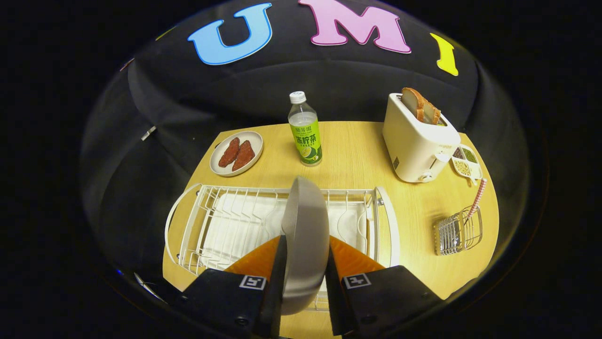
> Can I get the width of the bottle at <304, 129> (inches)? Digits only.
2.2
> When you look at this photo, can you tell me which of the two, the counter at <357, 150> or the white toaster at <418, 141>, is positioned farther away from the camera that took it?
counter
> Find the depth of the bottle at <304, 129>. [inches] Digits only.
11.7
